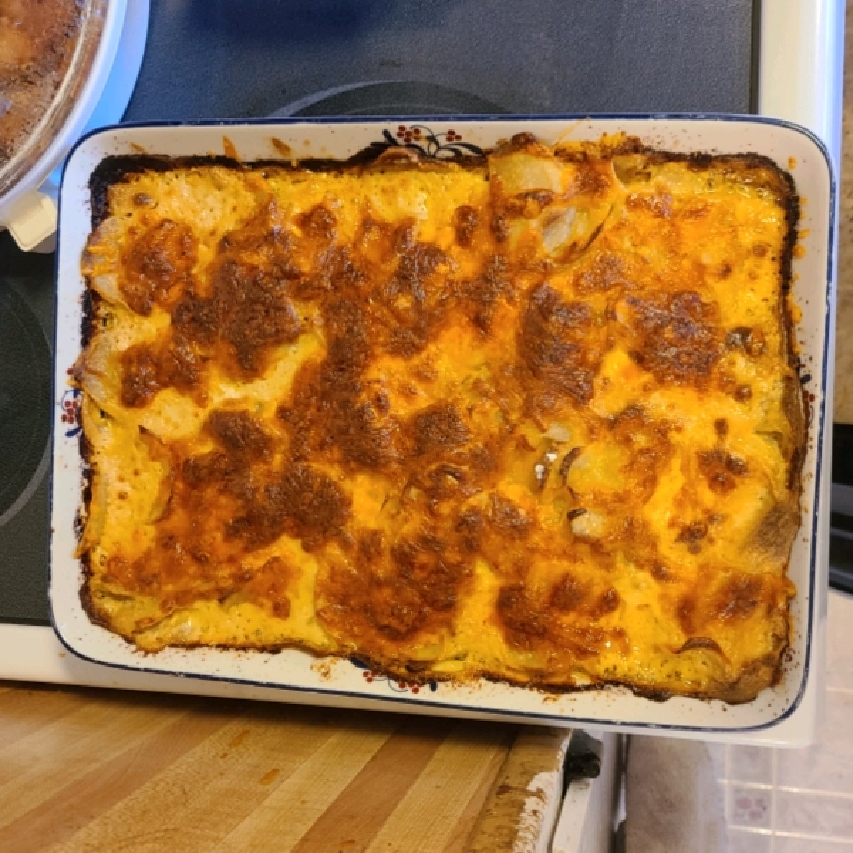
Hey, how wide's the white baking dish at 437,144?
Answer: It measures about 10.6 inches.
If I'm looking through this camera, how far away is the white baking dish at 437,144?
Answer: Depth: 21.3 inches.
